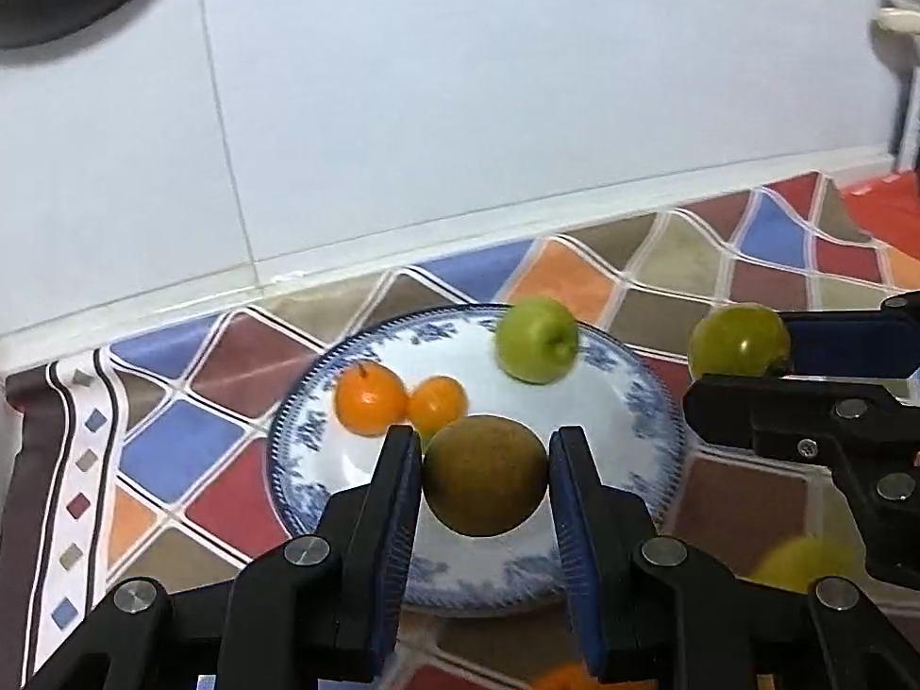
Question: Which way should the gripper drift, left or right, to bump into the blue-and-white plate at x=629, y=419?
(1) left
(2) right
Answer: (2)

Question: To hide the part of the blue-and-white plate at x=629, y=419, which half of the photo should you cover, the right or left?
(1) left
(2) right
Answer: (2)

